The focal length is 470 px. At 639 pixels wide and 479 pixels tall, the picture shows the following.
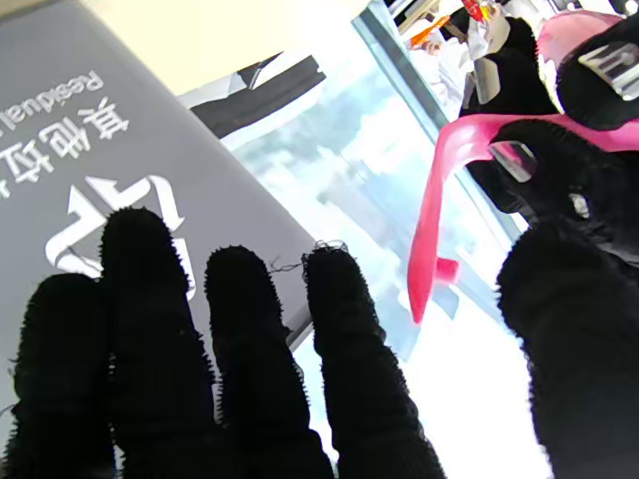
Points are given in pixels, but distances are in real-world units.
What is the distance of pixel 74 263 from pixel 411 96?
3.120 ft

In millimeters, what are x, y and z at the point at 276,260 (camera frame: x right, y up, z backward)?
(-26, -14, -292)

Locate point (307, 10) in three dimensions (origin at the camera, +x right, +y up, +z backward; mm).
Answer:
(-15, 313, -664)

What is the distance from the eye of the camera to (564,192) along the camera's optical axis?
14.0cm

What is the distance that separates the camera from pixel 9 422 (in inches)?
7.93

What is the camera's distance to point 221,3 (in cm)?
44.8

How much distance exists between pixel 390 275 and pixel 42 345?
0.730m

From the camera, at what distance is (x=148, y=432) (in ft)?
0.282

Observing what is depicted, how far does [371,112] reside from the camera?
1037 millimetres

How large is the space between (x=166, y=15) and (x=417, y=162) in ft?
2.449

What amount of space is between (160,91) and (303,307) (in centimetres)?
16.0

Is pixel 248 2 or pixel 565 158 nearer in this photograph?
pixel 565 158

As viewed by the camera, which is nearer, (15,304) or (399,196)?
(15,304)

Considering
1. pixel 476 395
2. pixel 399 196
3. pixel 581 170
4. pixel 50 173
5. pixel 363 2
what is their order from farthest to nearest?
1. pixel 399 196
2. pixel 363 2
3. pixel 476 395
4. pixel 50 173
5. pixel 581 170

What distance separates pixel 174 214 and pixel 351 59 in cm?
88.3

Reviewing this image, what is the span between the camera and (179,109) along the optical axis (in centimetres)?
30.1

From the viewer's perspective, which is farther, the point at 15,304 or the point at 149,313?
the point at 15,304

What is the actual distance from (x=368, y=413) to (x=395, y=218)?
2.704 feet

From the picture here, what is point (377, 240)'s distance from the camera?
2.722 feet

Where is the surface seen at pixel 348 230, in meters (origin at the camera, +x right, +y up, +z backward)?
(0.049, 0.014, -0.796)

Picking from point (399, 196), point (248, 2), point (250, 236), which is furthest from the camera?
point (399, 196)

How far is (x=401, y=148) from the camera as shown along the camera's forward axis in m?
1.046

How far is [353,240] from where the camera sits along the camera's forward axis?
2.577 ft
